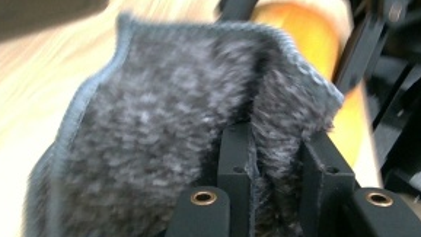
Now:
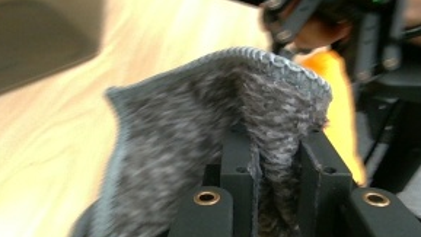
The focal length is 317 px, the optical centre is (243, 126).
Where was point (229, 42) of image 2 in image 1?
hidden
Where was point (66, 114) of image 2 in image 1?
[71, 65]
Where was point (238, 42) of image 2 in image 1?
hidden
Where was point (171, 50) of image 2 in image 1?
[183, 8]
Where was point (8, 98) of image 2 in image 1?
[9, 46]
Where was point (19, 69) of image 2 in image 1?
[21, 14]
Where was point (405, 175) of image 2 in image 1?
out of view
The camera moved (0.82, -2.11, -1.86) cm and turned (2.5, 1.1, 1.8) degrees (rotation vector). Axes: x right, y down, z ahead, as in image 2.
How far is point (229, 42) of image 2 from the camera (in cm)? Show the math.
Match in image 1: hidden, so can't triangulate
Estimated depth ≈ 37.9 cm
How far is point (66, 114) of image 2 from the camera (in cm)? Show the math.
Match in image 1: (71, 65)
Lens distortion: small
Without the rotation = (71, 65) rotated by (-2.5, -1.1, -1.8) degrees = (63, 84)
Parallax in y = 84 - 114 = -30 px
Pixels from centre = 84 - 126 = -42 px
Depth = (focal length × move down - pixels from centre × move ahead) / parallax = (317 × (-2.11) - (-42) × (-1.86)) / (-30) = (-668.87 - 78.12) / (-30) = -746.99 / (-30) = 24.9 cm
